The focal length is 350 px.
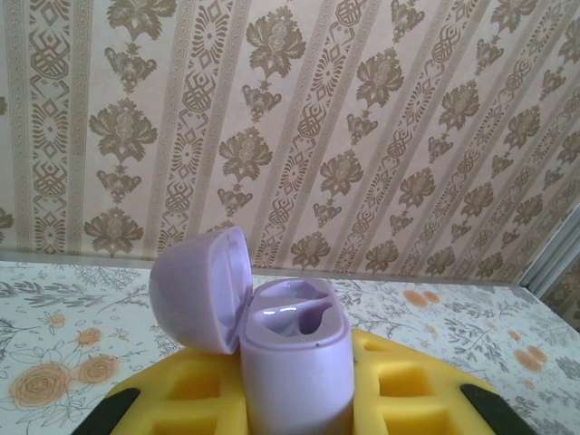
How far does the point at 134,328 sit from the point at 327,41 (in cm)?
37.9

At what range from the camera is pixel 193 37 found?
14.28 inches

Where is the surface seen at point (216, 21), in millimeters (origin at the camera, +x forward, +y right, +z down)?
(361, -79, -203)

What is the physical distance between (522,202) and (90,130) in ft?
2.33

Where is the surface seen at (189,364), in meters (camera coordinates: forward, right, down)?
(0.070, -0.021, 0.029)

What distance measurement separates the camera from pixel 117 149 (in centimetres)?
40.1

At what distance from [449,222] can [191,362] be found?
0.63 metres

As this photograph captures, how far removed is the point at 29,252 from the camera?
434 millimetres

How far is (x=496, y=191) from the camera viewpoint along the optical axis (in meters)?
0.62

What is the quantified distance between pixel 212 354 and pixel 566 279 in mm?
906

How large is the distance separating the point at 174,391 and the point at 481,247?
29.18 inches

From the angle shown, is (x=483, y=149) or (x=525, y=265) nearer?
(x=483, y=149)

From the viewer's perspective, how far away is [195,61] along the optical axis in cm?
37.5

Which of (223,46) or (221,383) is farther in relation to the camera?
(223,46)

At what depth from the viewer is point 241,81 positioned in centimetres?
40.0

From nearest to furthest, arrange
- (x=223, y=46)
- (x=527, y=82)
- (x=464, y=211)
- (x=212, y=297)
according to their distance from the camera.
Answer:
(x=212, y=297) → (x=223, y=46) → (x=527, y=82) → (x=464, y=211)

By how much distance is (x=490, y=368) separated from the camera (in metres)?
0.49

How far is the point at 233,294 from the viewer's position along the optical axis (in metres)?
0.07

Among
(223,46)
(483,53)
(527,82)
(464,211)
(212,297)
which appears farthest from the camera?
(464,211)

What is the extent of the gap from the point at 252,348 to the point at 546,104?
663 mm

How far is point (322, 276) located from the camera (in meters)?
0.57

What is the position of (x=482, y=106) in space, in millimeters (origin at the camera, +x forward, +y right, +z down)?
(512, 277, -163)
